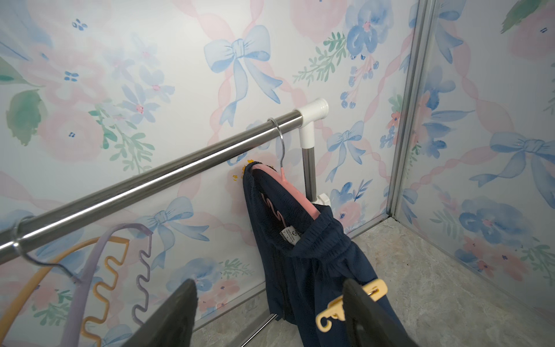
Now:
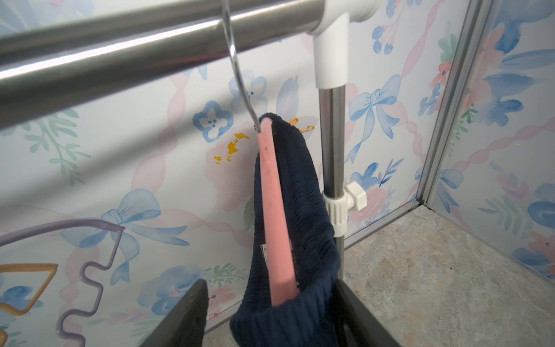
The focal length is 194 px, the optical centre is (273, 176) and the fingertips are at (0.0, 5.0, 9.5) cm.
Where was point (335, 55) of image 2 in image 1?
[308, 135]
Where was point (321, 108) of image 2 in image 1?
[303, 156]
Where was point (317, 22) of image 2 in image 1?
[300, 125]
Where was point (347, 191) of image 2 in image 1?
[320, 198]
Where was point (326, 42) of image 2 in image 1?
[304, 130]
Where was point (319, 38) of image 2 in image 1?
[301, 129]
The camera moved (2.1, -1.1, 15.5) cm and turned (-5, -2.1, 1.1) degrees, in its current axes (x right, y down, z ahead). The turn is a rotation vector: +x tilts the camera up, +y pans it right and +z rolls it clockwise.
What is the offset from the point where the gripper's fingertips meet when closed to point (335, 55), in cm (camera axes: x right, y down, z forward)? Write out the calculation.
Same point in image 1: (308, 135)
Lens distortion: small
With the camera's turn undone = (308, 135) rotated by (5, 2.1, -1.1) degrees = (315, 116)
Disparity in y = 116 - 55 = 61 px
Pixels from centre = 116 - 176 = -60 px
Depth = (focal length · move down - pixels from centre · move ahead) / disparity = (194 · (-1.1) - (-60) · 15.5) / 61 = (-213.4 - (-930)) / 61 = 716.6 / 61 = 11.7 cm
Right of the camera ≈ 3.8 cm
Down from the camera ≈ -6.8 cm
Offset = (right, down, depth) - fingertips = (3.8, -6.8, 11.7) - (0.0, 5.0, 9.5) = (3.8, -11.8, 2.2) cm
Between the fingers? no
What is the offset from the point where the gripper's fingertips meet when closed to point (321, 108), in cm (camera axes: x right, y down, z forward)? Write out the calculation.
Same point in image 1: (303, 156)
Lens distortion: small, but non-square pixels can throw off triangulation
Estimated depth ≈ 14.7 cm
Right of the camera ≈ 3.6 cm
Down from the camera ≈ -4.9 cm
Offset = (right, down, depth) - fingertips = (3.6, -4.9, 14.7) - (0.0, 5.0, 9.5) = (3.6, -9.9, 5.2) cm
Between the fingers? no
